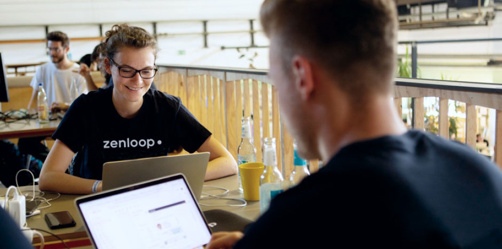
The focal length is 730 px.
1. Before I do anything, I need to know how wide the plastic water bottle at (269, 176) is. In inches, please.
2.2 in
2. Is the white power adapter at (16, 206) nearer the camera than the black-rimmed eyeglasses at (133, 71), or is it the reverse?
the white power adapter
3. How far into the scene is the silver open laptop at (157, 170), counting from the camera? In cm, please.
192.8 cm
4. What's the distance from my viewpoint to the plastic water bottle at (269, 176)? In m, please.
1.928 m
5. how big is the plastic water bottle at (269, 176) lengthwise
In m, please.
0.195 m
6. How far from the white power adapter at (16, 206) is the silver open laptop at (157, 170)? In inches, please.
14.5 in
